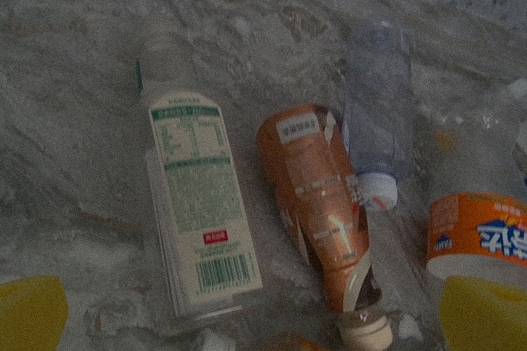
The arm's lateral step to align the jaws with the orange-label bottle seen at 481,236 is 0.159 meters to the right.
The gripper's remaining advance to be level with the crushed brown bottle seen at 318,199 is 0.133 meters.
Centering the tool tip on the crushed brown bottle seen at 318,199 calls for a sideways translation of 0.042 meters to the right.
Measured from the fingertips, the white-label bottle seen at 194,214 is 0.101 meters away.
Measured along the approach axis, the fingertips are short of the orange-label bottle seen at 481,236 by 0.141 meters.
